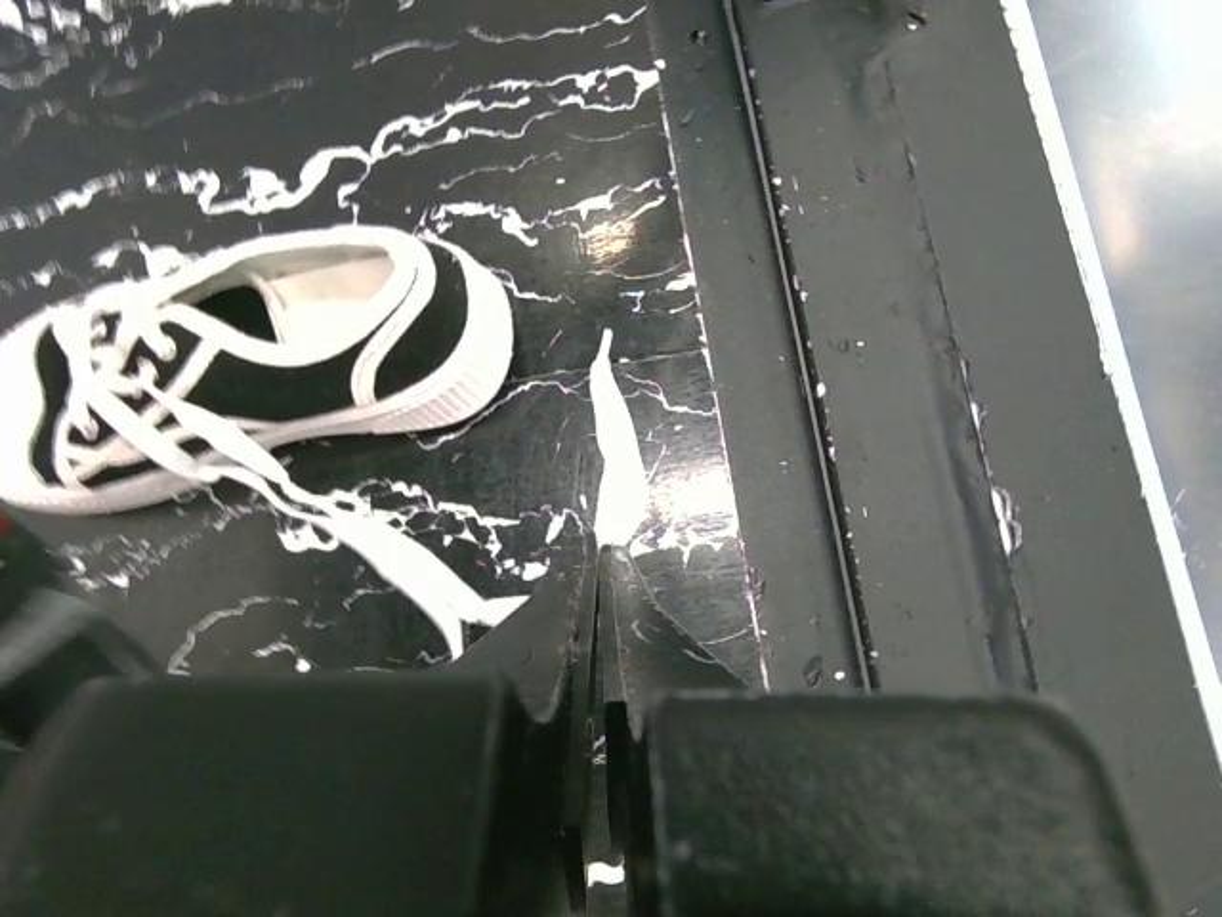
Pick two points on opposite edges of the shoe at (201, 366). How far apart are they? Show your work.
Real size ≈ 20.1 cm
Edge pixels: (17, 327), (457, 422)
Size in pixels = √((457 - 17)² + (422 - 327)²) = 450 px
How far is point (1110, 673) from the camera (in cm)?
28.8
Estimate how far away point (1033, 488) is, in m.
0.303
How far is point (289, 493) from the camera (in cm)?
33.7
